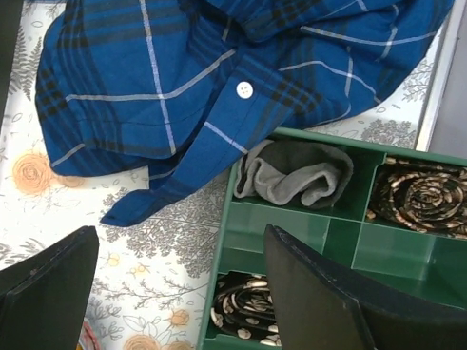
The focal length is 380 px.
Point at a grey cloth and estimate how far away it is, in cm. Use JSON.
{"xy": [284, 169], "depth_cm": 32.7}
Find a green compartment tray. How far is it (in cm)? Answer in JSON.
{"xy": [441, 269], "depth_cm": 35.9}
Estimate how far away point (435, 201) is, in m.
0.33
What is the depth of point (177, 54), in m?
0.23
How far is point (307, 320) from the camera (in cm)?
9.7
